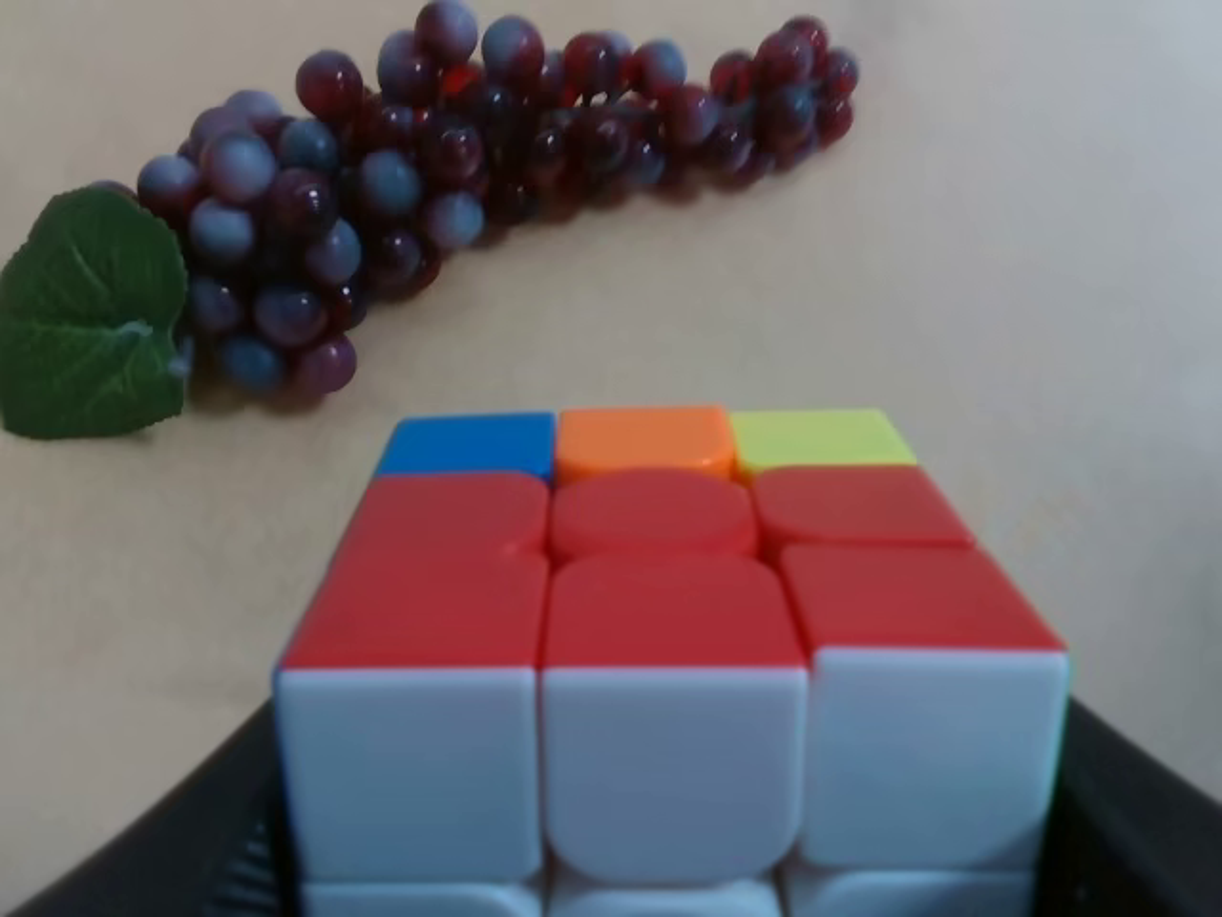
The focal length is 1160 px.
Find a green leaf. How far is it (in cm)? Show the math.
Location: (84, 318)
Edge pixels: (93, 186), (93, 436)
Size in pixels = 436 - 186 = 250 px
True size ≈ 6.5 cm
Depth = focal length · true size / size in pixels = 1160 · 6.5 / 250 = 30.2 cm
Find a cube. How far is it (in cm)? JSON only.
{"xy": [671, 648], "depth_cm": 8.1}
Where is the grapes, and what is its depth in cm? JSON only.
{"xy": [497, 153], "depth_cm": 35.2}
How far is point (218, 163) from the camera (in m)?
0.296
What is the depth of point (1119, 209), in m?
0.427
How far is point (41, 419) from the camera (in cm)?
30.5
